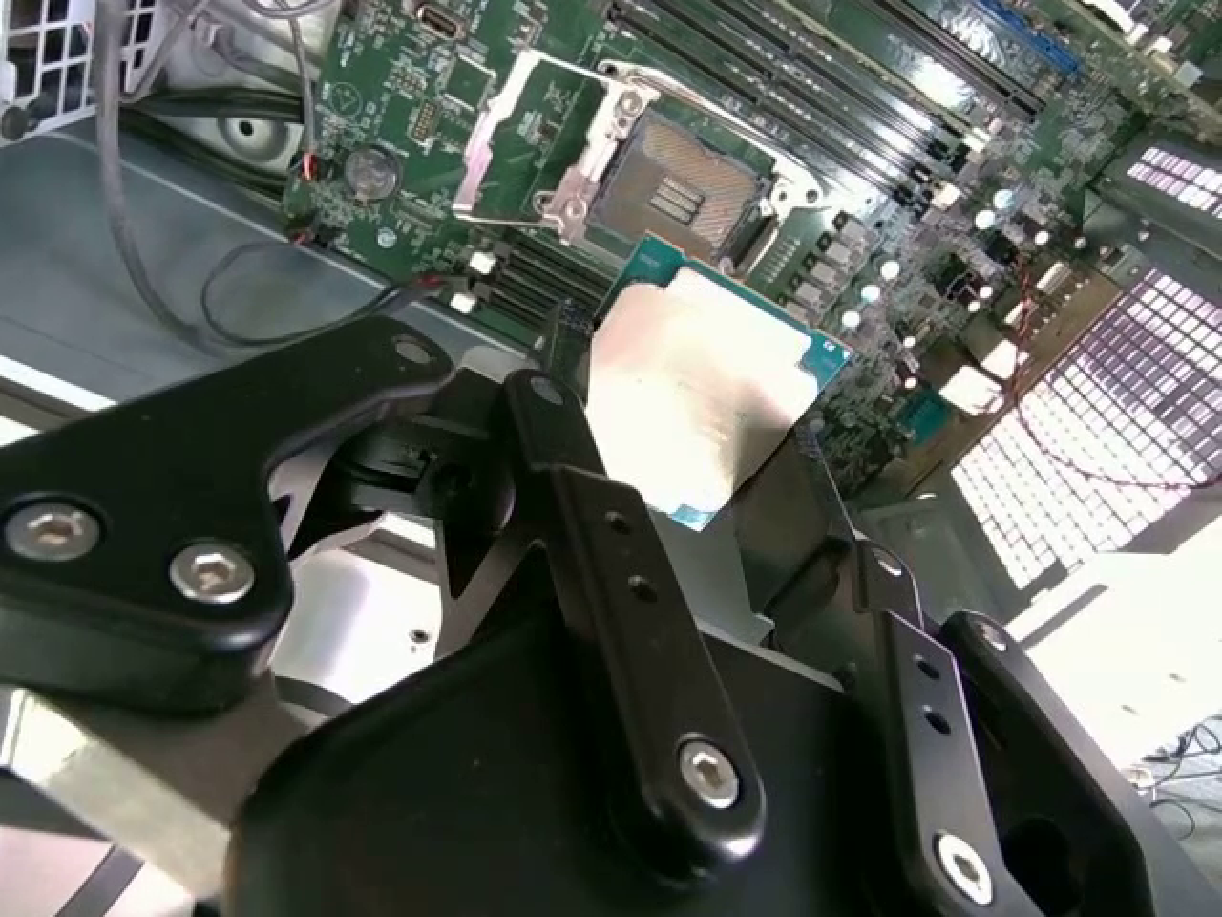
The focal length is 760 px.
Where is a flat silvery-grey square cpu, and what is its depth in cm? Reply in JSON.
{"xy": [697, 409], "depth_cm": 14.9}
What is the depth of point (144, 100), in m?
0.302
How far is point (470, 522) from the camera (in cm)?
11.2
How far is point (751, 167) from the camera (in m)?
0.299
